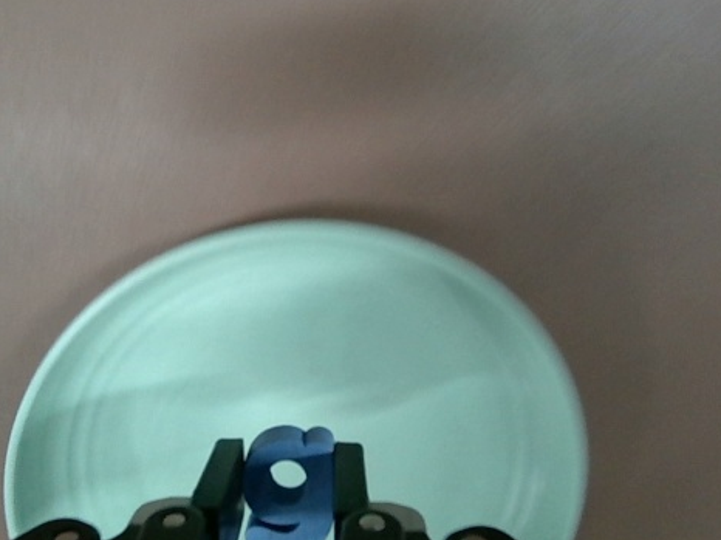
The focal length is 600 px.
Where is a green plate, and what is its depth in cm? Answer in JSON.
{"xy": [362, 331], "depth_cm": 21.7}
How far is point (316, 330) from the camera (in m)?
0.216
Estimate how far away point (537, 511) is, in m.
0.226
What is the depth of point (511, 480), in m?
0.230
